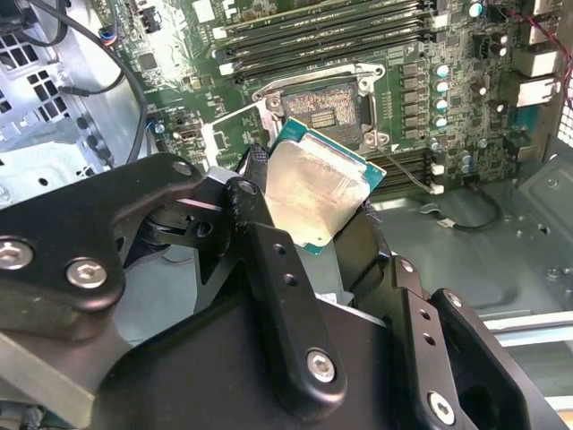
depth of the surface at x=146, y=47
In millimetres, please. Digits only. 260
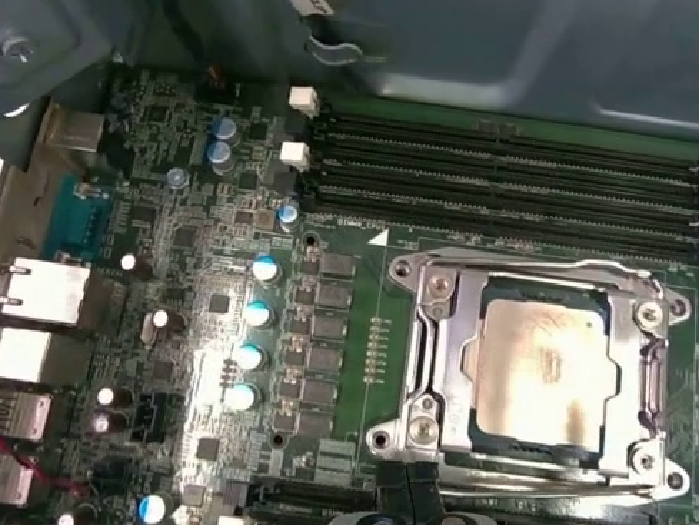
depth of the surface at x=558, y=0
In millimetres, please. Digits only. 151
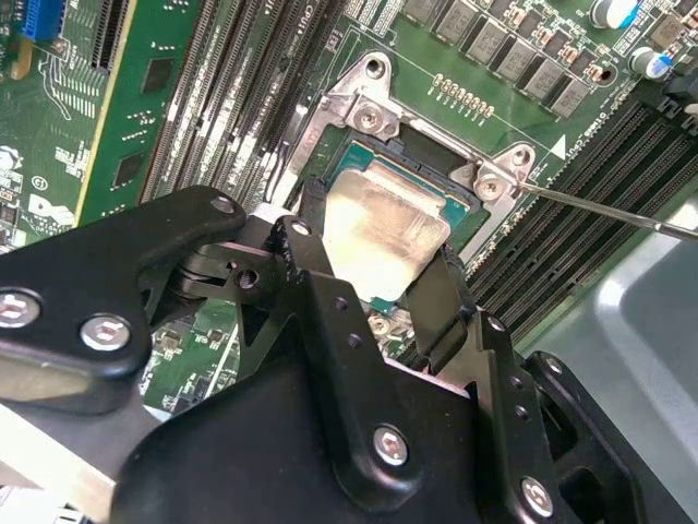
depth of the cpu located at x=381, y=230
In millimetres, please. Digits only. 143
